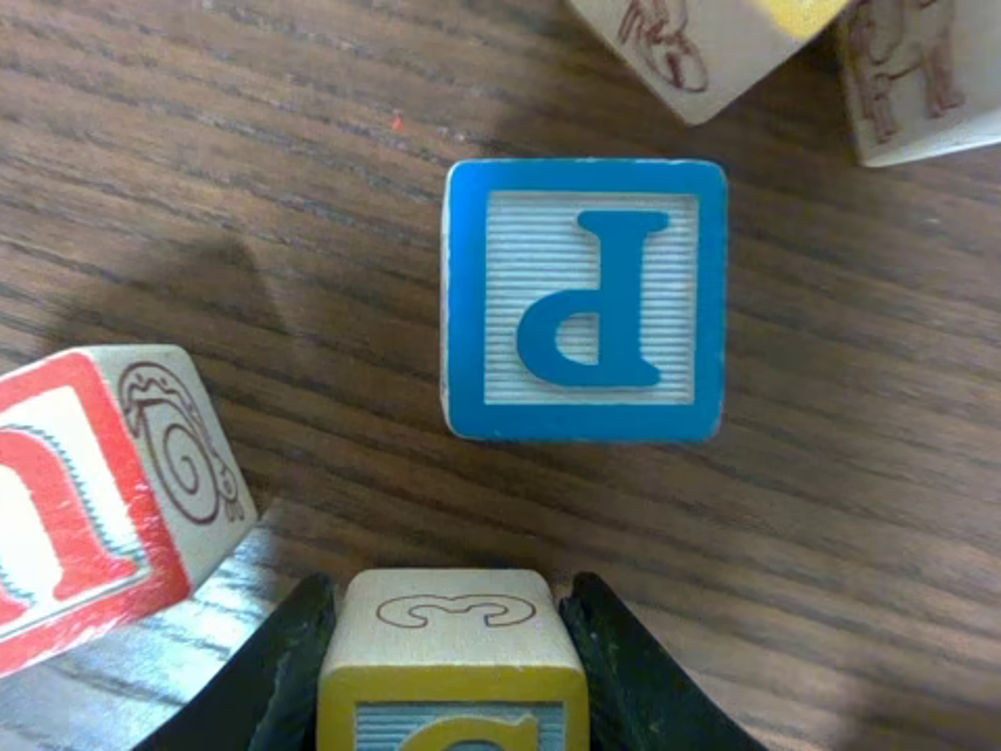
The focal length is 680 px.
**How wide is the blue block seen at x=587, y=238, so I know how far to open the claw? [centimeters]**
3.0 centimeters

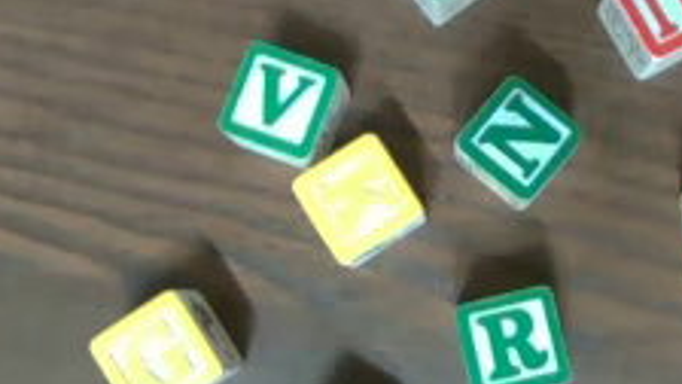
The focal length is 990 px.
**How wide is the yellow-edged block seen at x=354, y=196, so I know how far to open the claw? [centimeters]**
3.0 centimeters

